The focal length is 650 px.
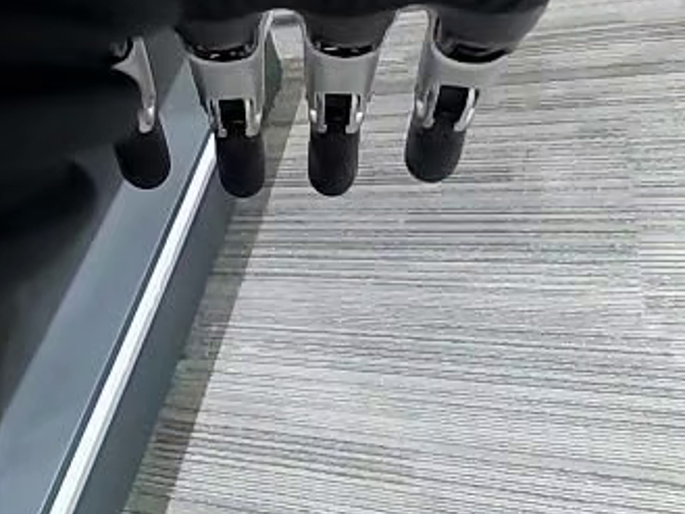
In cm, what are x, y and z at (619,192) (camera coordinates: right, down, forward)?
(27.4, -6.5, 68.4)

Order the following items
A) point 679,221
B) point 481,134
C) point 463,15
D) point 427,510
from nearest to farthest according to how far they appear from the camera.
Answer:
point 463,15 → point 427,510 → point 679,221 → point 481,134

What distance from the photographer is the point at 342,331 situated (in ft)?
2.191

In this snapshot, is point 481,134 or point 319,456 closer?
point 319,456

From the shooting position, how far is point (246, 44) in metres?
0.131

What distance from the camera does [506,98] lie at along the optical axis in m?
0.778

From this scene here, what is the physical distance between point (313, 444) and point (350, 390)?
0.062 metres

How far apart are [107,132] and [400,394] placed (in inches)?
22.65

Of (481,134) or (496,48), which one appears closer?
(496,48)

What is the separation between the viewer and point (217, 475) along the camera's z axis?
616 millimetres

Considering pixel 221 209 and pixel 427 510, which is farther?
pixel 221 209

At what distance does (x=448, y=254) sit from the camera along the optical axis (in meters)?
0.688

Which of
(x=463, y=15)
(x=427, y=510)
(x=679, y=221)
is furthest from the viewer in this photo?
(x=679, y=221)

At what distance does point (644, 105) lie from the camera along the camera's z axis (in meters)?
0.733

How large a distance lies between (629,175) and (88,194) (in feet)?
2.293

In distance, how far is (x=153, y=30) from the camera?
0.066 meters

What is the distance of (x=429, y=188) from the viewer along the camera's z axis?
736mm

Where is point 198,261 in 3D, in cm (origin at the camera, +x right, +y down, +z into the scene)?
(-16.4, 0.5, 73.0)

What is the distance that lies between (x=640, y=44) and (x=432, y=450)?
522mm

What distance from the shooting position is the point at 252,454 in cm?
62.0

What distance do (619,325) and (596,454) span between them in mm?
119

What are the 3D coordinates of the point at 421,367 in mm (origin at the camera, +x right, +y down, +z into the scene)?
(73, 104, 631)

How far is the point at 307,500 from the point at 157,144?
0.510 metres
